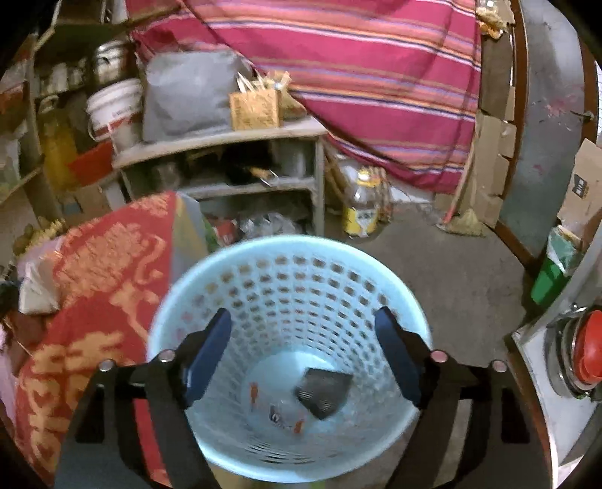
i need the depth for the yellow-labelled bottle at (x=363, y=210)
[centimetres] approximately 97.5 cm
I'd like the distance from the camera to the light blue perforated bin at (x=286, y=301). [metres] approximately 0.322 m
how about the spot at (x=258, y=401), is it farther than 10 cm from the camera yep
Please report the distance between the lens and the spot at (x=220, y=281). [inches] approximately 10.0 in
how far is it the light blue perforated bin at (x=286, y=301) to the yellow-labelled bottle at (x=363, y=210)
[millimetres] approximately 751 mm
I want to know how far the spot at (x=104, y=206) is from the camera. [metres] approximately 0.564 m
